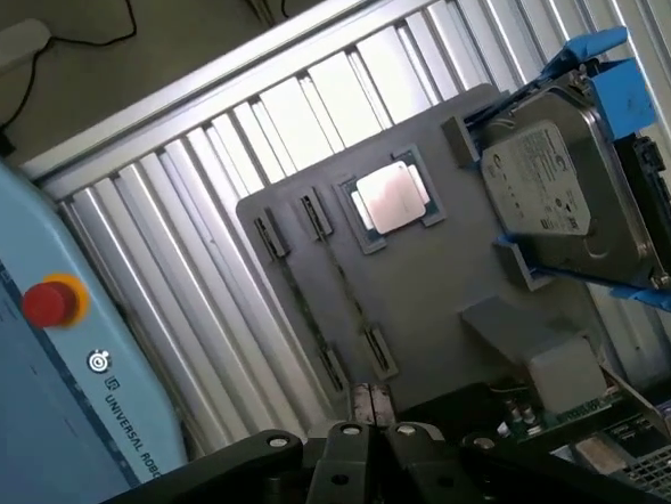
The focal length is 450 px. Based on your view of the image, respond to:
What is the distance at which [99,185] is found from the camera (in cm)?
33.8

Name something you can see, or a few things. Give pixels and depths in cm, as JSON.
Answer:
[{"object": "red stop button", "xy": [48, 303], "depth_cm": 28.3}]

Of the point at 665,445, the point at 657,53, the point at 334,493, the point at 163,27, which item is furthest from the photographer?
the point at 163,27

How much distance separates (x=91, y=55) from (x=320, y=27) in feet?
3.58

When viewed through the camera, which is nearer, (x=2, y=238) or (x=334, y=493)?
(x=334, y=493)

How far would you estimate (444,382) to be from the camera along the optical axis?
1.104 feet

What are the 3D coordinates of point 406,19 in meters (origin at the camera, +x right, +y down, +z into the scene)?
(0.051, -0.168, 0.325)

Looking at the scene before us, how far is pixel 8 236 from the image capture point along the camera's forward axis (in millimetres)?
298

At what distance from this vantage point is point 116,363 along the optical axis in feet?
1.01

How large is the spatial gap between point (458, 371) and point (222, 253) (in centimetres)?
19.9

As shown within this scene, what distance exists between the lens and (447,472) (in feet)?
0.28

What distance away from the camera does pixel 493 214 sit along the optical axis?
0.33m

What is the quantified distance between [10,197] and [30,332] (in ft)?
0.31

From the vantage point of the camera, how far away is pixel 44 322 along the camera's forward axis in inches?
11.18

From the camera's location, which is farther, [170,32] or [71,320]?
[170,32]

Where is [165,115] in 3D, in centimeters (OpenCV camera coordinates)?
(-12.8, -10.2, 33.7)

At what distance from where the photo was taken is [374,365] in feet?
1.05

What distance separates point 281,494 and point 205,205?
10.71 inches
